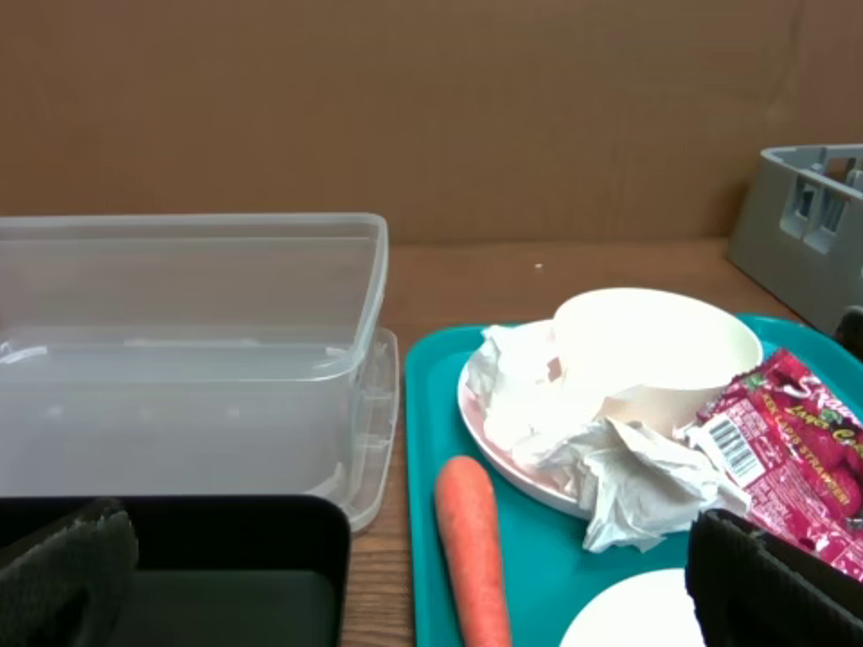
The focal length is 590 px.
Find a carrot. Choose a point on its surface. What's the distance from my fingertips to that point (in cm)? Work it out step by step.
Where the fingertips would meet: pixel (407, 532), depth ≈ 9.5 cm
Carrot: pixel (466, 496), depth ≈ 28.3 cm
Ahead = object depth − fingertip depth = 28.3 − 9.5 = 18.8 cm
Right of the fingertips ≈ 2.7 cm
Down from the fingertips ≈ 4.9 cm
Straight-line distance = √(ahead² + right² + down²) = √(18.8² + 2.7² + 4.9²) = 19.6 cm
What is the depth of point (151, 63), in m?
0.53
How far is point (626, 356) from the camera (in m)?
0.37
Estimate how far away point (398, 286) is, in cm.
53.8
